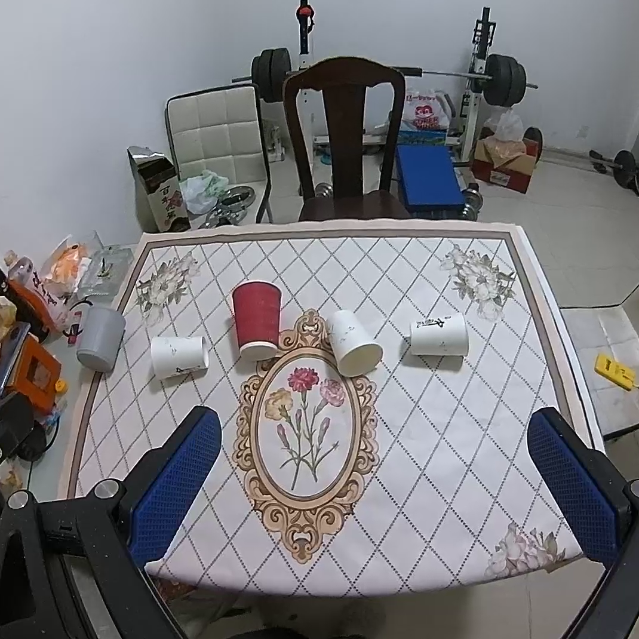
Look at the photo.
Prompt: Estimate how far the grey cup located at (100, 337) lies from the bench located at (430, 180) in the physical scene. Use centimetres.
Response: 166.2 centimetres

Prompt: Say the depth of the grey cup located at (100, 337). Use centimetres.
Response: 53.8 centimetres

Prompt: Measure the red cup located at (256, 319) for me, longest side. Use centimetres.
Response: 13.4 centimetres

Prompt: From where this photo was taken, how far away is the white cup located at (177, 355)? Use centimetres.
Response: 53.6 centimetres

